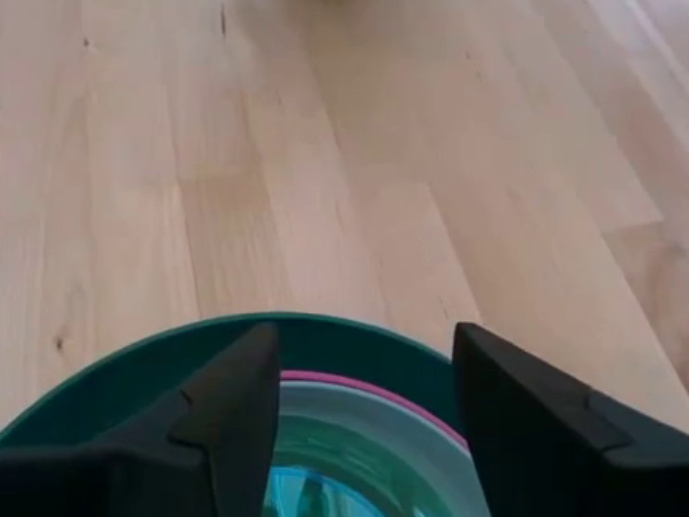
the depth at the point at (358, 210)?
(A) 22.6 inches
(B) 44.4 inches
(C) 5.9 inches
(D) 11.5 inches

(D)

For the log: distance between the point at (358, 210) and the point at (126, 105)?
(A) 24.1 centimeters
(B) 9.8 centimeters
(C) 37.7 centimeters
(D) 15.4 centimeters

(D)

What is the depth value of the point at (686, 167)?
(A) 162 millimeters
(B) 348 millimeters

(B)

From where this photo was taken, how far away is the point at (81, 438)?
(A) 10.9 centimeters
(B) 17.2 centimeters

(B)

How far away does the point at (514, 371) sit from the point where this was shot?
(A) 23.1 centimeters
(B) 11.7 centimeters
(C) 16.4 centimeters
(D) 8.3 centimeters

(D)

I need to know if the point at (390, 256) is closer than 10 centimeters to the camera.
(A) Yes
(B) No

(B)

